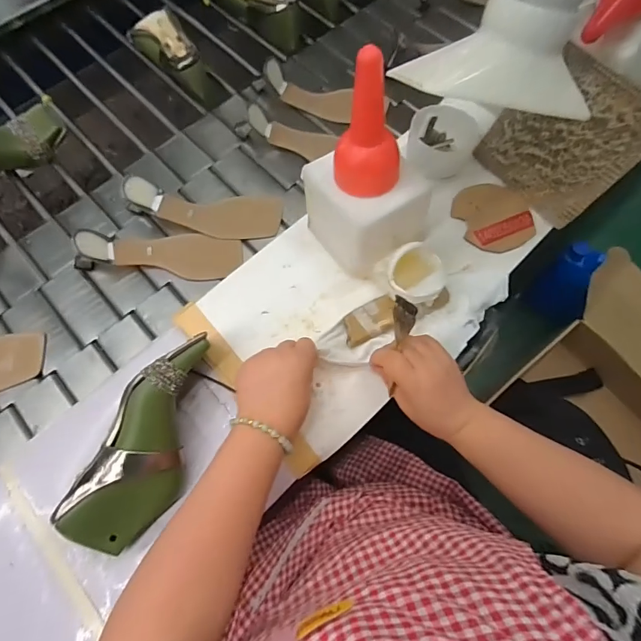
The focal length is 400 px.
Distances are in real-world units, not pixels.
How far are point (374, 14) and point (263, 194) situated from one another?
0.463m

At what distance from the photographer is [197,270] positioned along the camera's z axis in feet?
1.994

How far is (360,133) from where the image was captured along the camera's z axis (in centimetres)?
39.1

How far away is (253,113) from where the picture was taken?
64.3 centimetres

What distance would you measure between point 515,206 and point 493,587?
0.483m

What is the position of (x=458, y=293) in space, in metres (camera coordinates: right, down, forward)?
(0.178, -0.034, 0.522)

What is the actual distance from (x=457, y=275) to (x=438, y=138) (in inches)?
8.44

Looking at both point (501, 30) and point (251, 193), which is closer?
point (501, 30)

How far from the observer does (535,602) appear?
0.244 metres

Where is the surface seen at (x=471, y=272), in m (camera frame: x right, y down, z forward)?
(0.201, -0.063, 0.537)

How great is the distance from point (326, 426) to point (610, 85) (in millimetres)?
524

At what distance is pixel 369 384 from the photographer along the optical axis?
48.4 cm

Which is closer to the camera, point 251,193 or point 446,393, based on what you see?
point 446,393

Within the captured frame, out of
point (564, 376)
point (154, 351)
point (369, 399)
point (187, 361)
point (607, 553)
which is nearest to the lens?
point (607, 553)

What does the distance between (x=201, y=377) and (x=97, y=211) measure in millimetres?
354

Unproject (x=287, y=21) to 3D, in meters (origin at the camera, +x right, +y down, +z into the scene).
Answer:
(-0.061, -0.545, 0.738)

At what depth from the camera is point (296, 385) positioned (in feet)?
1.358

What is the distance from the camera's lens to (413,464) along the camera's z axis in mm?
587

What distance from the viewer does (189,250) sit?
2.014 ft

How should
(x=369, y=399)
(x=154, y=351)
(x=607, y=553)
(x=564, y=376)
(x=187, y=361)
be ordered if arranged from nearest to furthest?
(x=607, y=553)
(x=187, y=361)
(x=369, y=399)
(x=154, y=351)
(x=564, y=376)

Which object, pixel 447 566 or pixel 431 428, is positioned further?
pixel 431 428

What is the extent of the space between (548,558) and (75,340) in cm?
59.6

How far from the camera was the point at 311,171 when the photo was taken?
1.543ft
